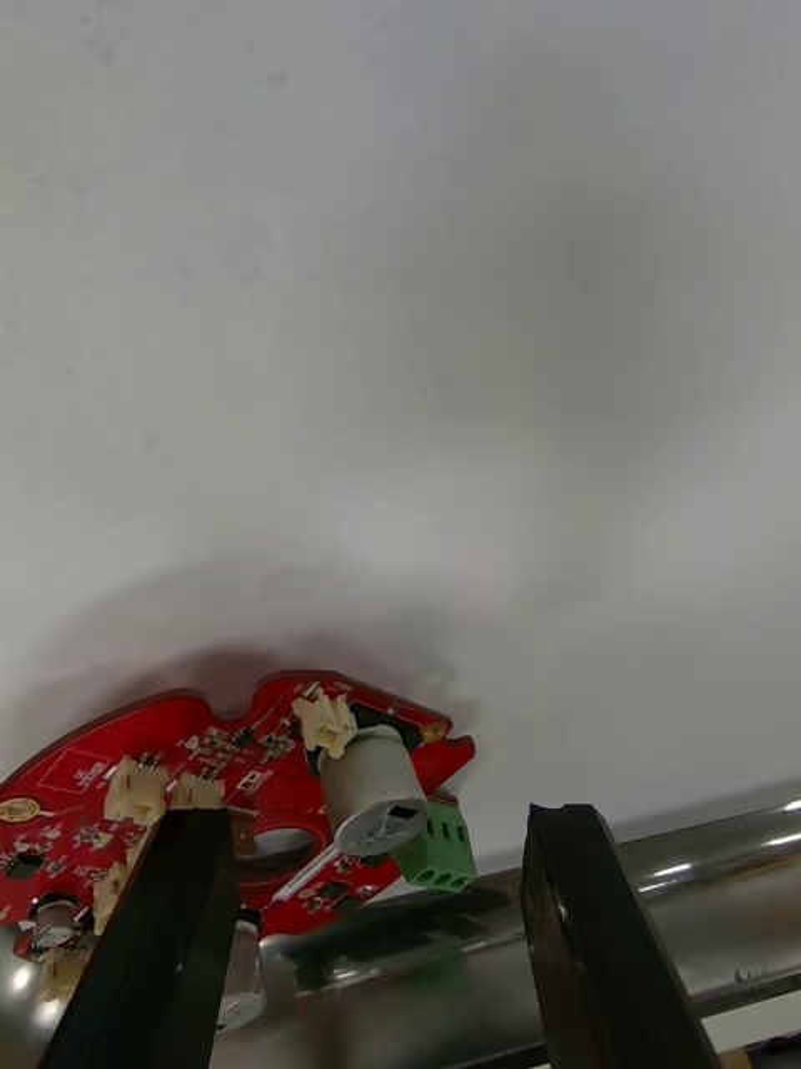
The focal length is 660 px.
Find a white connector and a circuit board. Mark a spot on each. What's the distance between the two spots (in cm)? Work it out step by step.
White connector: pixel (324, 722), depth: about 10.3 cm
Circuit board: pixel (50, 822), depth: about 10.5 cm
Offset in the image plane: about 4.8 cm
Depth offset = 10.5 - 10.3 = 0.2 cm
Total distance = sqrt(offset in the image plane^2 + depth offset^2) = sqrt(4.8^2 + 0.2^2) = 4.8 cm
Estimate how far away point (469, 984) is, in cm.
14.5
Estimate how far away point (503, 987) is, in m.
0.144
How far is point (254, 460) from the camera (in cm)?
9.8
